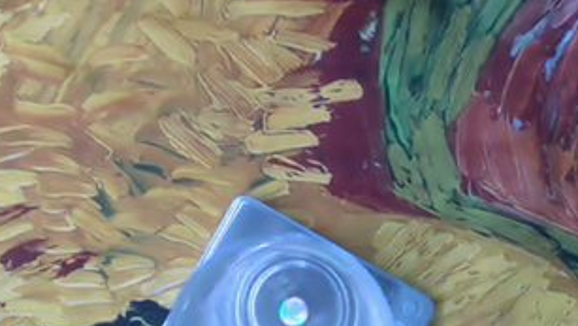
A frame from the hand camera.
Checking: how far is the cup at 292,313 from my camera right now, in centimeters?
46.7
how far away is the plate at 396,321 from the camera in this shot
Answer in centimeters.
46.3
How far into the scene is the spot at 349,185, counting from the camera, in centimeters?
47.9
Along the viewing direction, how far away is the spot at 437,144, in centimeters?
47.8
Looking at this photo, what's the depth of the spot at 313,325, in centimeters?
46.6
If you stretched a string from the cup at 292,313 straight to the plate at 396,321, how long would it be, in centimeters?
5.7
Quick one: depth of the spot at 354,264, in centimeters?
46.4
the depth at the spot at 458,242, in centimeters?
47.3
